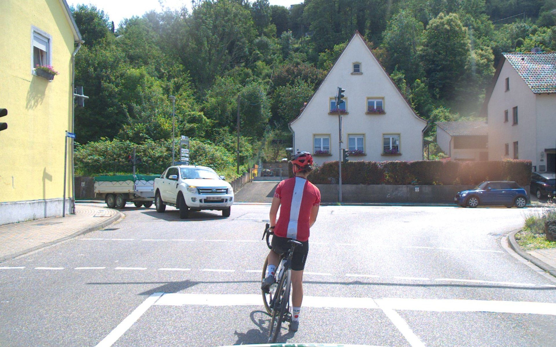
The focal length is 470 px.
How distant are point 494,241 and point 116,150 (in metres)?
28.4

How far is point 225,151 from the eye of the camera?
46449 mm

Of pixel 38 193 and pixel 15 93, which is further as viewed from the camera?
pixel 38 193

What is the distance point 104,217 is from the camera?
16084 mm

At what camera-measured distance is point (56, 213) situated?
1576cm

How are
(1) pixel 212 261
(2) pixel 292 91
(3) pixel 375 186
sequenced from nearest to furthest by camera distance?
(1) pixel 212 261
(3) pixel 375 186
(2) pixel 292 91

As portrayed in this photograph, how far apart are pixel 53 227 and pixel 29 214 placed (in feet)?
6.94

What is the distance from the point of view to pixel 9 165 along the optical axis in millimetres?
13379

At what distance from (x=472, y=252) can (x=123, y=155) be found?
28505 mm

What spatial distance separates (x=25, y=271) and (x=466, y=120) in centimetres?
5977

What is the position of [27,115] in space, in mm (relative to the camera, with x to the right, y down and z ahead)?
(-7750, -1589, 14205)

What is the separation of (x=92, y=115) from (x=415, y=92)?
44.2m

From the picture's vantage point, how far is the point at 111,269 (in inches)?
300

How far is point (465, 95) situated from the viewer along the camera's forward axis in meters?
67.1

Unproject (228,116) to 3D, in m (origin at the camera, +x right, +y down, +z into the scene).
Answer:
(-6.39, -6.09, 54.99)

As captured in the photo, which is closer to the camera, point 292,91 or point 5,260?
point 5,260

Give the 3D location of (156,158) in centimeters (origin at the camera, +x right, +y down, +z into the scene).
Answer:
(-886, -82, 3288)

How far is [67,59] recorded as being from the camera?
653 inches

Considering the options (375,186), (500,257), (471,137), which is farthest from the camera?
(471,137)

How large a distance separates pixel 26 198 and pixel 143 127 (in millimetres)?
21549

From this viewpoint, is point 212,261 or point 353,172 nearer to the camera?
point 212,261

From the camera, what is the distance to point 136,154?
109 ft

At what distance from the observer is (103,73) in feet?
133
